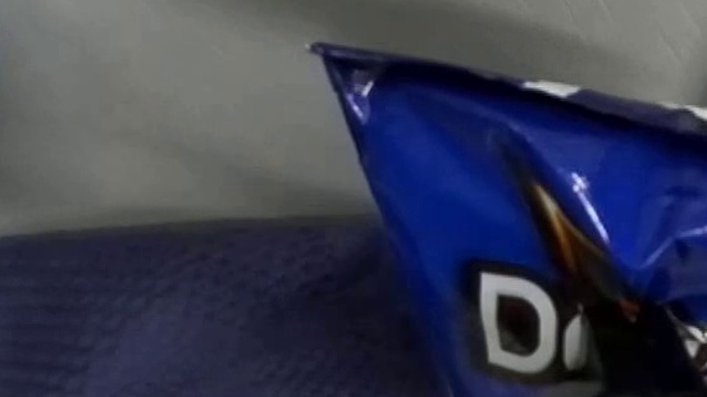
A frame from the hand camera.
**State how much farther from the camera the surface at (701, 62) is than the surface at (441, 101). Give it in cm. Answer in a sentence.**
The additional distance from the camera to the surface at (701, 62), beyond the surface at (441, 101), is 7.5 centimetres.

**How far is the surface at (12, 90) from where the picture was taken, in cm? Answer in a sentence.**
The camera sees the surface at (12, 90) at a depth of 27.1 centimetres.

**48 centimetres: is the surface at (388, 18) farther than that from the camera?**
Nope

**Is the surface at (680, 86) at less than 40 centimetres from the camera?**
Yep

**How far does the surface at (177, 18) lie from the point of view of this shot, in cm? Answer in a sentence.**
The scene depth at the surface at (177, 18) is 25.3 centimetres.

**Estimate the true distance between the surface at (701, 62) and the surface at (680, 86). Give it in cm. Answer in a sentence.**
Taking depth into account, the surface at (701, 62) and the surface at (680, 86) are 0.8 centimetres apart.

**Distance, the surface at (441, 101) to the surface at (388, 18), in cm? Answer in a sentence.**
The distance of the surface at (441, 101) from the surface at (388, 18) is about 8.8 centimetres.

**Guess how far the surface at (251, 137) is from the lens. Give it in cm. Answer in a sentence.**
The surface at (251, 137) lies at roughly 26.8 centimetres from the camera.

